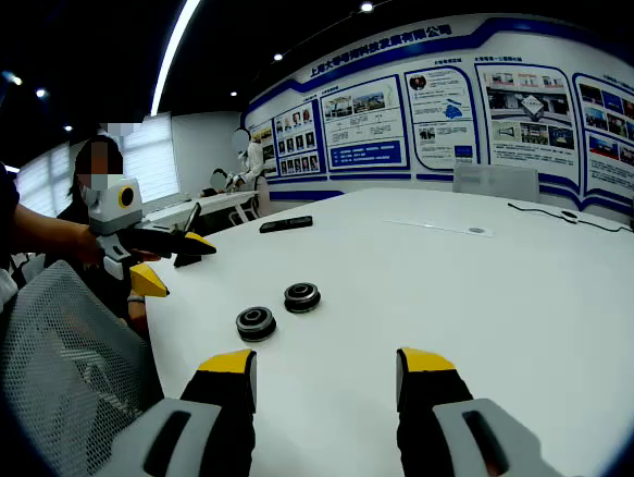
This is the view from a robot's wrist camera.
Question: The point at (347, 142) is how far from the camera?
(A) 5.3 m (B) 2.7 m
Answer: B

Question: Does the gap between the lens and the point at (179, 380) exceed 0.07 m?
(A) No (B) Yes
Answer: B

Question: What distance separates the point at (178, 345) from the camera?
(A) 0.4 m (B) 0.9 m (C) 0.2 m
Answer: C

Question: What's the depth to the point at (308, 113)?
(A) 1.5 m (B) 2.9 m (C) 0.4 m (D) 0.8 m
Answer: B

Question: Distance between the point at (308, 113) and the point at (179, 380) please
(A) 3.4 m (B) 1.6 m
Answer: A

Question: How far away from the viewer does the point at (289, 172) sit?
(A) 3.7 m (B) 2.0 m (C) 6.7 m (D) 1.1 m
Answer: A

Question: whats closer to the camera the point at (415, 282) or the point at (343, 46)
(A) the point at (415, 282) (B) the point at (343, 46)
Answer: A

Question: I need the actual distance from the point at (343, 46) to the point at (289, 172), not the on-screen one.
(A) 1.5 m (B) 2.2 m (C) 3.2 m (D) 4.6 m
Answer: B

